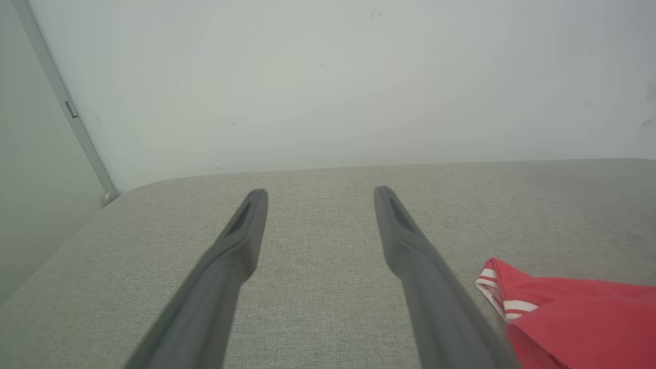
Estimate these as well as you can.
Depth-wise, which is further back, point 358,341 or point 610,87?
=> Point 610,87 is deeper.
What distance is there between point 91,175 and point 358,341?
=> roughly 74 cm
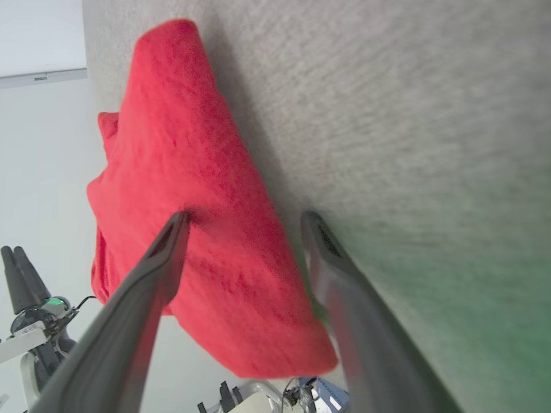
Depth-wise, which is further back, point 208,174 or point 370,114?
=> Point 208,174 is deeper.
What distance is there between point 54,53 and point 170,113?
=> roughly 90 cm
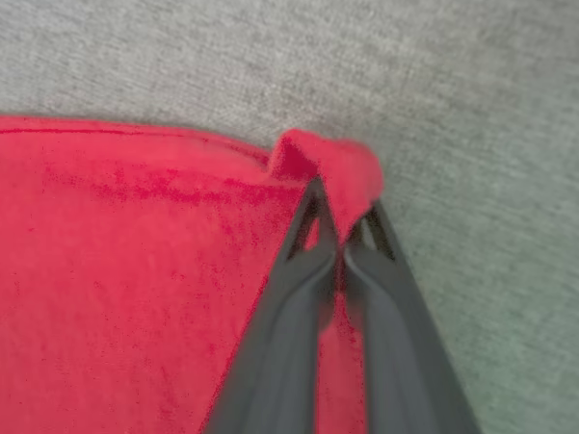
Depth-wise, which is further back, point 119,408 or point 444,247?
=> Point 119,408 is deeper.
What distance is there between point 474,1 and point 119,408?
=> roughly 13 cm
